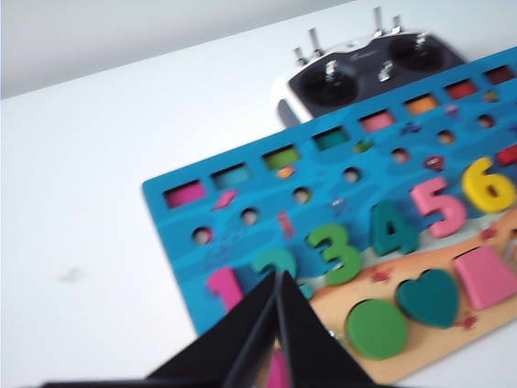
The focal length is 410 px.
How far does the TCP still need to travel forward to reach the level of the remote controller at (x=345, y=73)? 25.8 cm
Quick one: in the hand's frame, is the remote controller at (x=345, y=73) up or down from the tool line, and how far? up: 3.3 cm
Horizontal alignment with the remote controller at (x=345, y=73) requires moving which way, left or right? right
